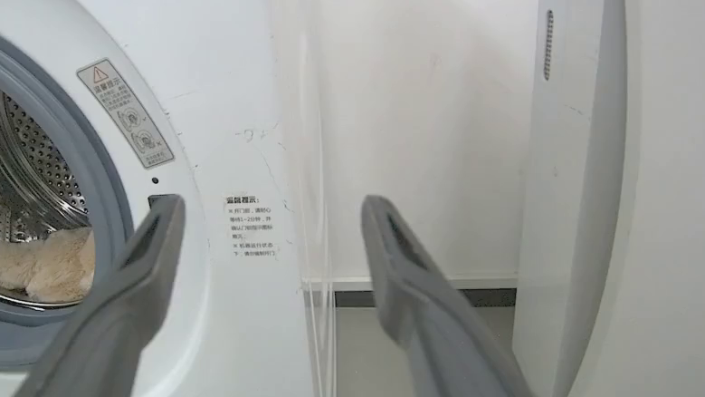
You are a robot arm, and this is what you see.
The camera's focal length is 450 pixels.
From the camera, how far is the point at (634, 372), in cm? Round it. 57
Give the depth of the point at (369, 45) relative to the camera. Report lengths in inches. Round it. 30
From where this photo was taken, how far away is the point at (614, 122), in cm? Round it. 48
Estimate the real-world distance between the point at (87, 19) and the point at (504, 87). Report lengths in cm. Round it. 68
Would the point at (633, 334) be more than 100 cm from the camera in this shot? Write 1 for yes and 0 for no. 0
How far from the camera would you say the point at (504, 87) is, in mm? 788
